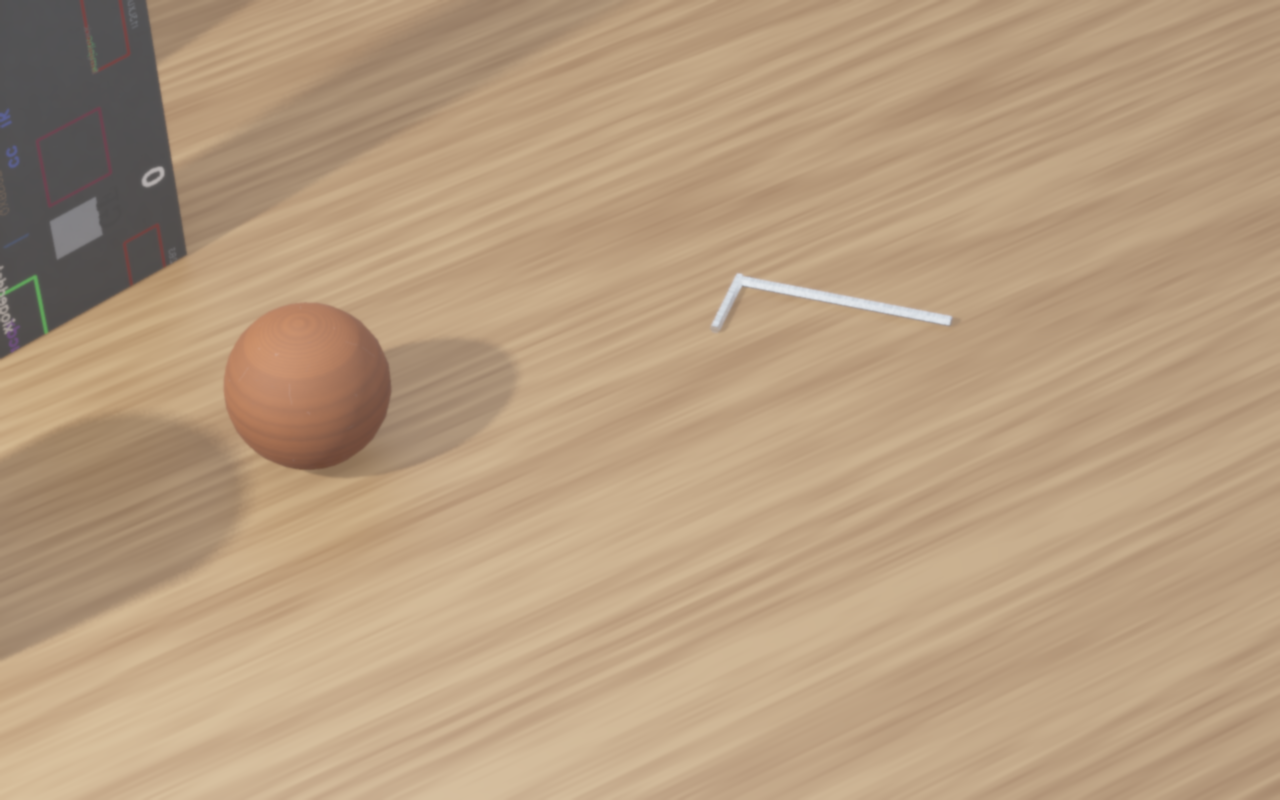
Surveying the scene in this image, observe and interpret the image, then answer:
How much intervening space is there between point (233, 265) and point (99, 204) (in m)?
0.062

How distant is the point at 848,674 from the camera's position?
3.781 ft

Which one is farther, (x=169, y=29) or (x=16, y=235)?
(x=169, y=29)

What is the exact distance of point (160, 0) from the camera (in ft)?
4.715

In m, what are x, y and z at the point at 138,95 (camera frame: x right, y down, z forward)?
(-0.175, -0.107, 1.261)

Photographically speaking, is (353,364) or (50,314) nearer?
(353,364)

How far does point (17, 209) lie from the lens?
1.249 meters

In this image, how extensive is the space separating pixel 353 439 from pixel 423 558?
0.047 m

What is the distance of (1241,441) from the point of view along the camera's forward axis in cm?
122.5

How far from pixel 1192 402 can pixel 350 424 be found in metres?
0.289

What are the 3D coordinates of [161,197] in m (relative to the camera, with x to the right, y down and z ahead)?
(-0.172, -0.073, 1.294)

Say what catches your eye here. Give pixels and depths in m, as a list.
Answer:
- hex key (821, 298): 1.285 m

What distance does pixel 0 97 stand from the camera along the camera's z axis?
121.7cm

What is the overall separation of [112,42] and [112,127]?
3.4 centimetres

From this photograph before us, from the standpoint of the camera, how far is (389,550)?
120.2 cm

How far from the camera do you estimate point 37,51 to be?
3.997 feet

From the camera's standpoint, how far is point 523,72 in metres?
1.393

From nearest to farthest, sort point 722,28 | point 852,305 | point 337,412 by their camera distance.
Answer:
point 337,412 < point 852,305 < point 722,28
